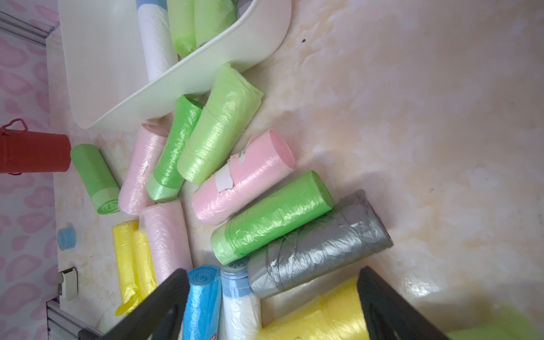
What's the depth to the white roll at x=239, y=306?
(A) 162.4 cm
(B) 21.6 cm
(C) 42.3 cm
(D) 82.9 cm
B

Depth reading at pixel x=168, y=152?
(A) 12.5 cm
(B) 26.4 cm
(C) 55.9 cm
B

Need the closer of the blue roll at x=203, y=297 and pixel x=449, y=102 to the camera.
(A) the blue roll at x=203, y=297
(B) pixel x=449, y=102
B

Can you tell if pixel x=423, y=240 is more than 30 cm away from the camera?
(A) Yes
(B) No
B

